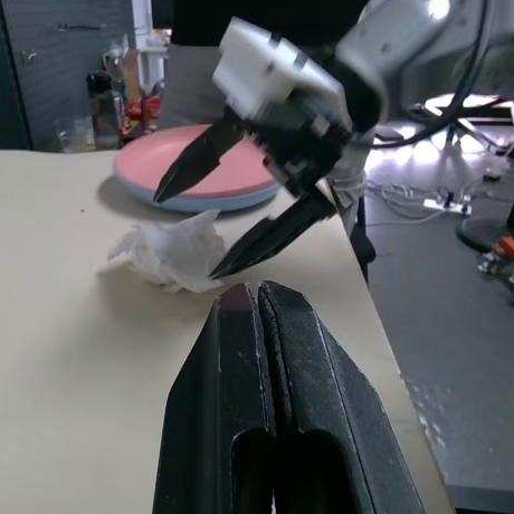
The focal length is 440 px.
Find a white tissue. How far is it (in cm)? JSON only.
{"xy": [174, 256], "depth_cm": 29.0}
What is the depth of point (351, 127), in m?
0.269
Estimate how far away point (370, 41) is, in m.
0.253
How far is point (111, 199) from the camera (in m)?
0.449
